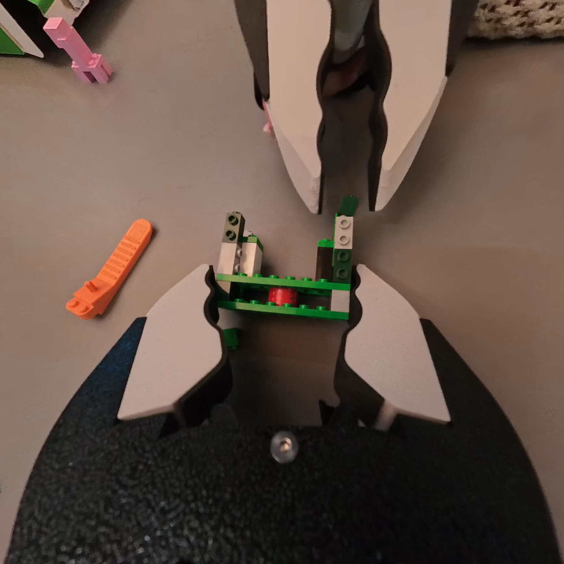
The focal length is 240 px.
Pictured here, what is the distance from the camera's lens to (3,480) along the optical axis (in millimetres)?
130

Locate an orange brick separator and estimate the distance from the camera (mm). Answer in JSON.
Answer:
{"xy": [110, 271], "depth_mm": 155}

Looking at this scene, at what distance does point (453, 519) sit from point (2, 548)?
0.697ft

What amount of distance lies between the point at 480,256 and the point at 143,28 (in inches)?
14.29

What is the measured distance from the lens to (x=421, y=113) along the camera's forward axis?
10.0 centimetres

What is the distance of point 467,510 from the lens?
0.041 m

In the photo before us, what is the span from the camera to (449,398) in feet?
0.205

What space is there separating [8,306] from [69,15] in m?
0.270

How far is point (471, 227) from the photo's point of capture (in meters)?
0.145

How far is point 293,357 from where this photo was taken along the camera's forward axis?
13.4 cm

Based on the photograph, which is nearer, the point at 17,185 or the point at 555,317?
the point at 555,317

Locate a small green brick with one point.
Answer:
(232, 337)

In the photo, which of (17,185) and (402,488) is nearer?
(402,488)

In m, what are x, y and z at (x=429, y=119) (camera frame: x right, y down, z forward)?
(0.064, -0.070, 0.102)

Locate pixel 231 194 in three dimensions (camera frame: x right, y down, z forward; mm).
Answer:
(-37, -63, 170)

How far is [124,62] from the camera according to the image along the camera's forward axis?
224 mm

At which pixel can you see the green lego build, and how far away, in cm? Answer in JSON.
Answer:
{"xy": [283, 282], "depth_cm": 11.2}

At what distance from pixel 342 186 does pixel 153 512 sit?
174 mm

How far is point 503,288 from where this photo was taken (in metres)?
0.133

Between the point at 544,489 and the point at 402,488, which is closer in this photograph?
the point at 402,488
